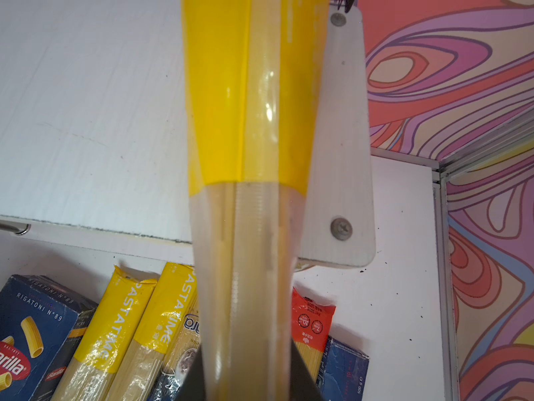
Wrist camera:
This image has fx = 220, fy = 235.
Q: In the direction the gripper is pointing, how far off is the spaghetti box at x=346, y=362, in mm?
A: 161 mm
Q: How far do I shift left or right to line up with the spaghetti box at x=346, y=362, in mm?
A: 180 mm to the right
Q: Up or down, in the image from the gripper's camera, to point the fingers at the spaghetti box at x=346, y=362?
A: Down
